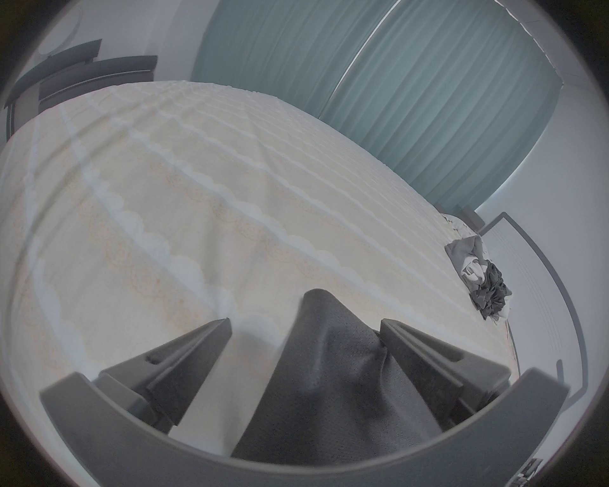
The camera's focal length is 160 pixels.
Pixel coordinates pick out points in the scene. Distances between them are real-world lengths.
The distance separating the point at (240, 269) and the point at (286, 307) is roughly 0.039 m.
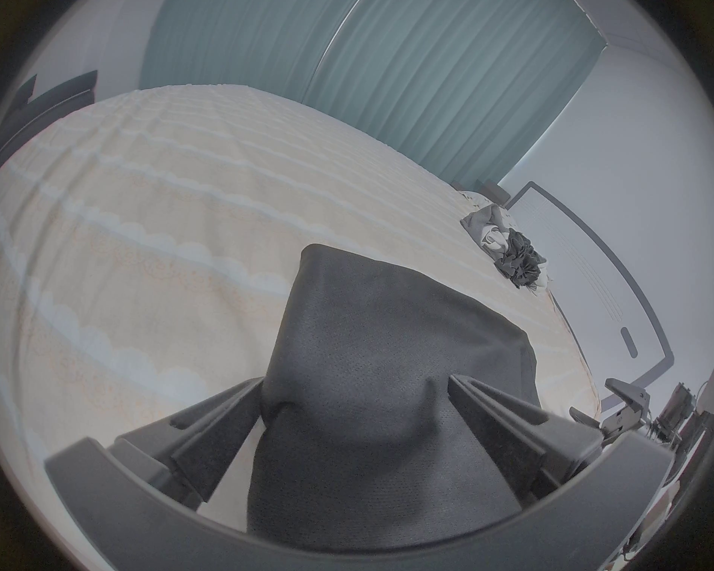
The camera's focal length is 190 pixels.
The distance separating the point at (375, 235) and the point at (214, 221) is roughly 0.167 m.
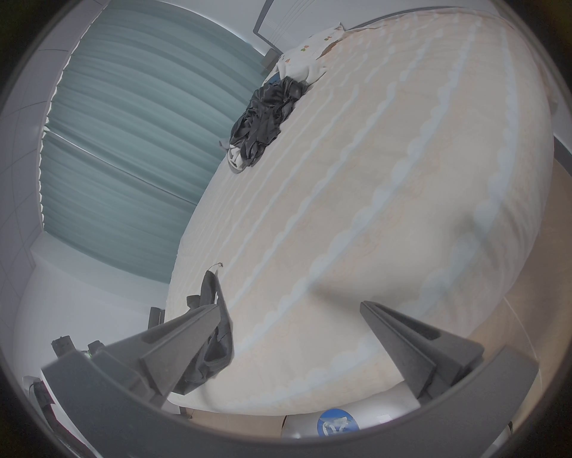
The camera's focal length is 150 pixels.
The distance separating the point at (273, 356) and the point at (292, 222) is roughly 0.157 m.
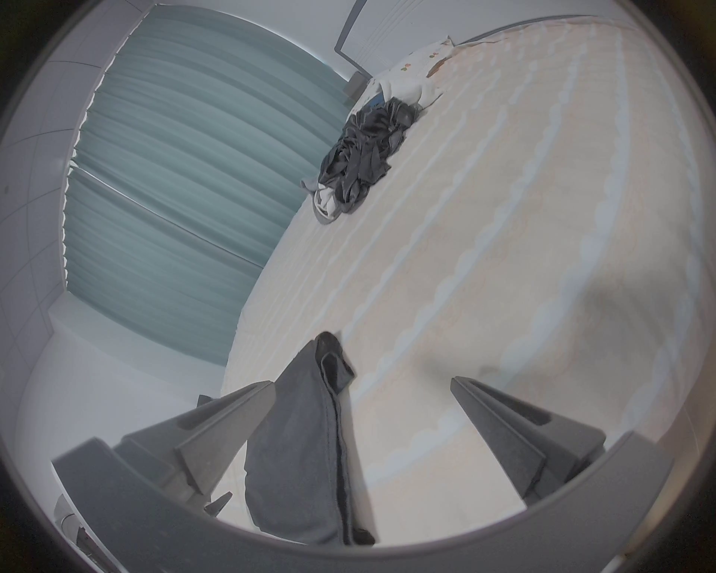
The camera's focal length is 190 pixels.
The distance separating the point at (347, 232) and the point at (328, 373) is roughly 0.254 m.
